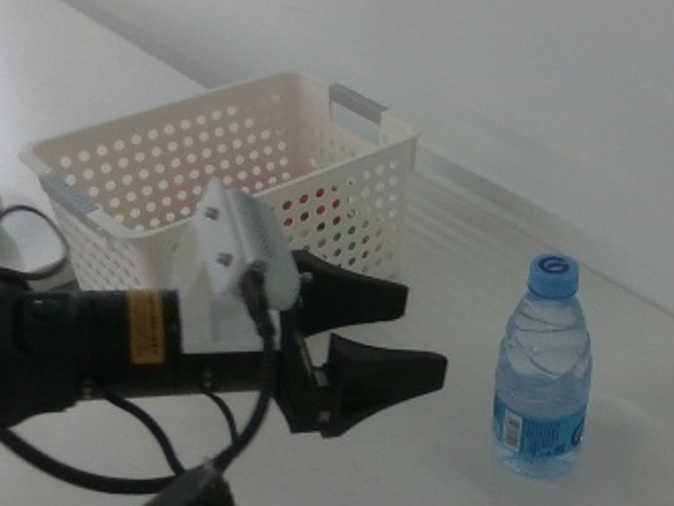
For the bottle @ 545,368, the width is 62 mm.
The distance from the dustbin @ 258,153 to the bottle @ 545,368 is 417 mm.
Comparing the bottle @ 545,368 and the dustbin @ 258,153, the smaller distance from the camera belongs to the bottle.
